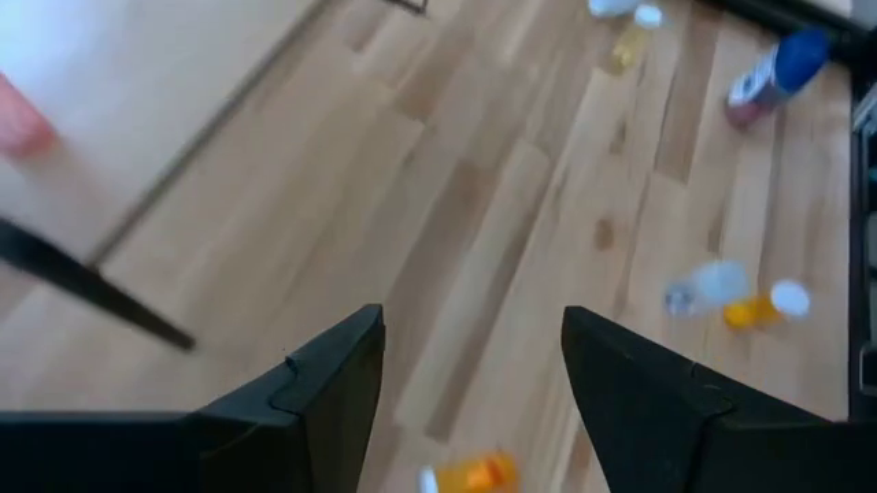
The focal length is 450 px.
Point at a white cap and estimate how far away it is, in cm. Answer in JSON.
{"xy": [789, 296], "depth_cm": 34.7}
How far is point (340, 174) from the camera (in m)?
0.39
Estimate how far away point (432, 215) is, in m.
0.39
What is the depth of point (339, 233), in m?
0.37
